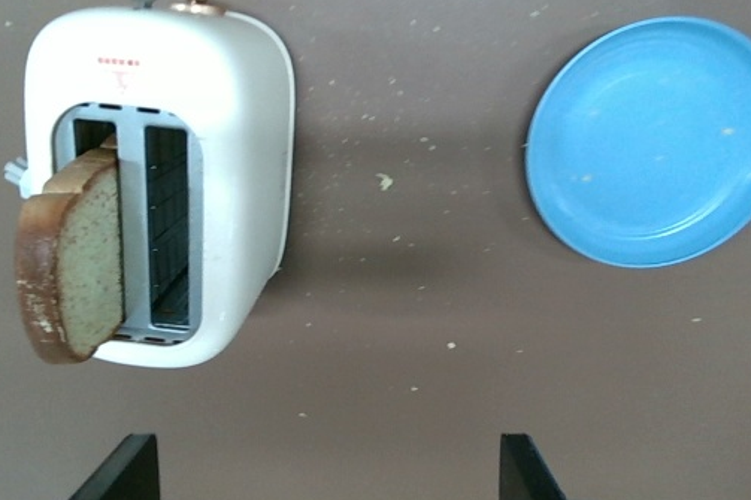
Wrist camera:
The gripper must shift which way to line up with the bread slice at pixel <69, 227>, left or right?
left
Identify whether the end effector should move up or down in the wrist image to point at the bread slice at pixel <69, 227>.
up
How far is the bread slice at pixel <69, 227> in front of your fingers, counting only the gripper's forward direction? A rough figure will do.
approximately 129 mm
